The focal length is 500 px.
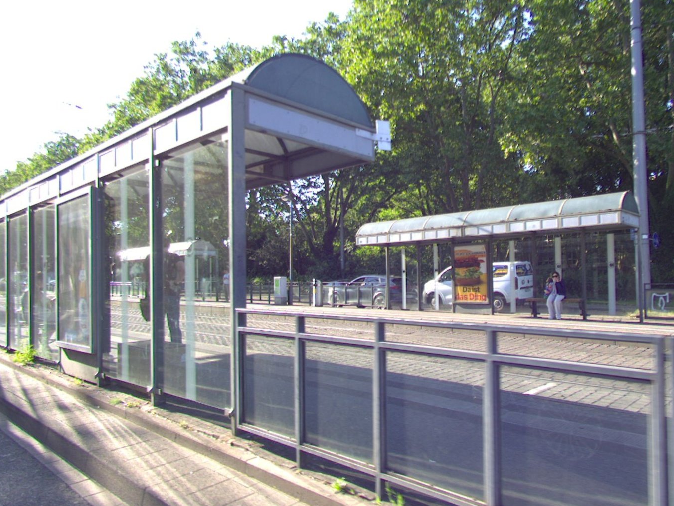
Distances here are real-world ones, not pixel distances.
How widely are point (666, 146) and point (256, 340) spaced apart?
17632mm

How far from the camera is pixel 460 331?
12315 mm

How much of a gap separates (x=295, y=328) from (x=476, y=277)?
19.0 ft

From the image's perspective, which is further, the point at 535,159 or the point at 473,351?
the point at 535,159

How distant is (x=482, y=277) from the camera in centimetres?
1480

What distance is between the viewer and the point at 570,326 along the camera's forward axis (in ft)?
36.5

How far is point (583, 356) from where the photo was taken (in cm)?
872

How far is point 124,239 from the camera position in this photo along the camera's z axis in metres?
5.23

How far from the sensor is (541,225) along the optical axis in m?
12.0

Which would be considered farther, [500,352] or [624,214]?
[624,214]

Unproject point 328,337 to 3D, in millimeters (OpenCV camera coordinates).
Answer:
(-199, 2106, 12805)

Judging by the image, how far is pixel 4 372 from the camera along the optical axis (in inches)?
298

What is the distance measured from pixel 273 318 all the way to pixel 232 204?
1452cm

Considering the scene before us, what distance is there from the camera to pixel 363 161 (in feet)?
16.7

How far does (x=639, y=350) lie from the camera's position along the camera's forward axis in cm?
911

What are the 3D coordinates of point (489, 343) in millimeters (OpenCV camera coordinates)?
(3480, 1997, 11024)

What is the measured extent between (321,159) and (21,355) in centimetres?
632

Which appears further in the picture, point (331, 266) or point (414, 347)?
point (331, 266)

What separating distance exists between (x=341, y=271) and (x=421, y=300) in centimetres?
2003

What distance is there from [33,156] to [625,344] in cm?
7969

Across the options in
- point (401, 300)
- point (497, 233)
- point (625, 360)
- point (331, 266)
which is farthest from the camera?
point (331, 266)

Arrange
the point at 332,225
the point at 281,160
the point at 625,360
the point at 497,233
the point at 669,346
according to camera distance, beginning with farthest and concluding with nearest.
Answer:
the point at 332,225 > the point at 497,233 > the point at 669,346 > the point at 625,360 > the point at 281,160

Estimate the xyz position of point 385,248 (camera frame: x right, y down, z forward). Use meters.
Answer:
(1.74, -0.14, 17.69)
